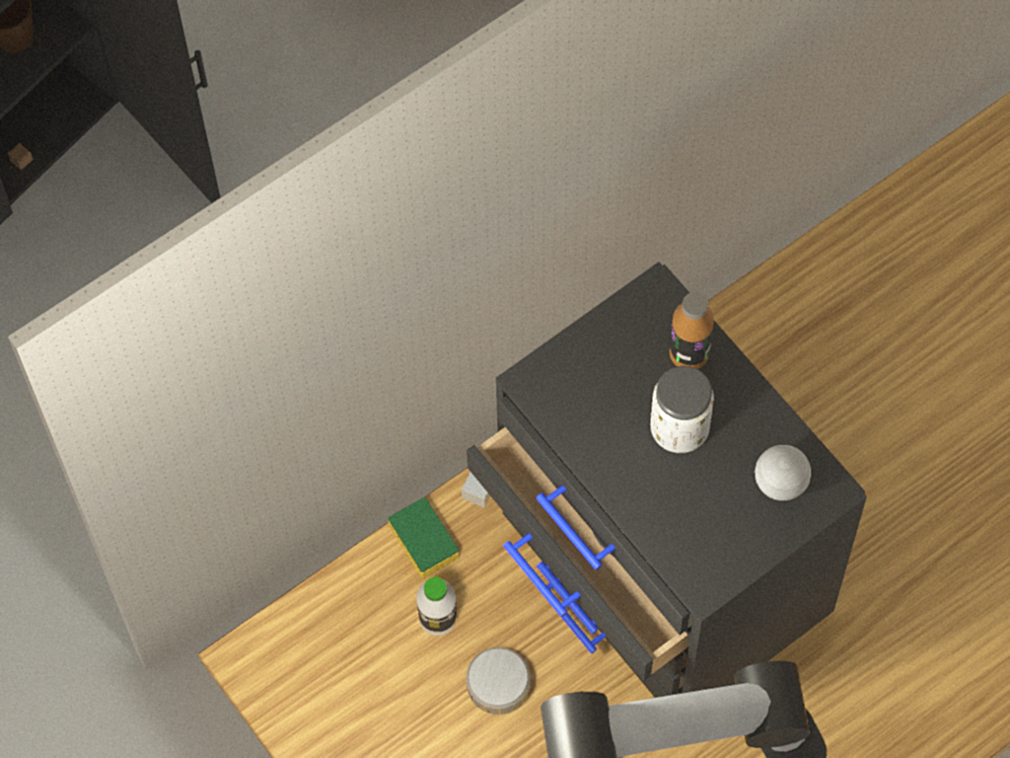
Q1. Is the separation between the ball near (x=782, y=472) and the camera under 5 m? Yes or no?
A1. Yes.

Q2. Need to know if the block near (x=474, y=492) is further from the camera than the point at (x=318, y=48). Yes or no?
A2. No.

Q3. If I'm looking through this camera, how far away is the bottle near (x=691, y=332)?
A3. 3.5 m.

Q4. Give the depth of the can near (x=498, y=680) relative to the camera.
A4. 3.8 m.

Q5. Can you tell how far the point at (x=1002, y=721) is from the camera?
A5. 3.8 m.

